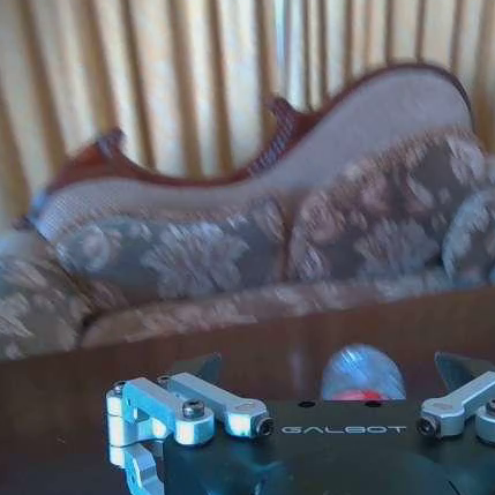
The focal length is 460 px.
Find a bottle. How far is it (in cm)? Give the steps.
Pixel: (359, 372)
Endpoints: (323, 372), (399, 372)
Size in the image = 399 - 323 = 76 px
Real size: about 6.6 cm
Depth = focal length * real size / size in the image = 460 * 6.6 / 76 = 39.9 cm
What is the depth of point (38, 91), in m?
1.84
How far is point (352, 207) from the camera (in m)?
1.49
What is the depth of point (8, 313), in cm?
104.2
